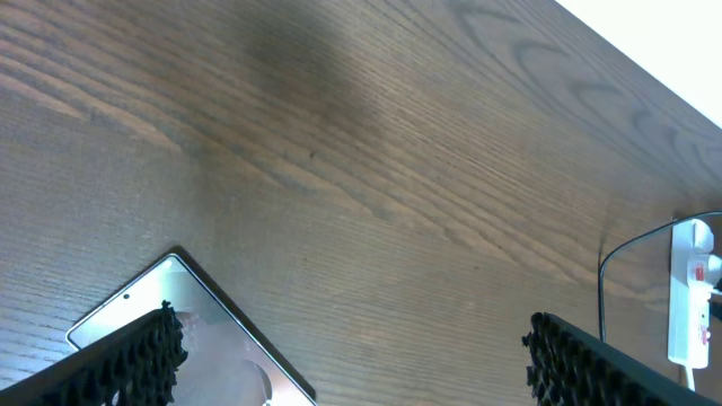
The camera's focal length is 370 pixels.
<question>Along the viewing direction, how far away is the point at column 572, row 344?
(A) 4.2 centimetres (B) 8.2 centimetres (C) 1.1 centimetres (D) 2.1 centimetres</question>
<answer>(B)</answer>
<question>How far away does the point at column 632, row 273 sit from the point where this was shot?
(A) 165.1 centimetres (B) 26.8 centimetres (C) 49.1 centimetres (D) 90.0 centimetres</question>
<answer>(C)</answer>
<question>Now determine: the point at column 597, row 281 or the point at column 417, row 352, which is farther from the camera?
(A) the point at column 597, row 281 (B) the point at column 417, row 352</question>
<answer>(A)</answer>
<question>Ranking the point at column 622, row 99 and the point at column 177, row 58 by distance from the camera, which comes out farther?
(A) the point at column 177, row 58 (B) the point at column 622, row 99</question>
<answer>(B)</answer>
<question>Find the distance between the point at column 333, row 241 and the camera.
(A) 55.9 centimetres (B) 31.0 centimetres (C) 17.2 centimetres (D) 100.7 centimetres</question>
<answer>(B)</answer>
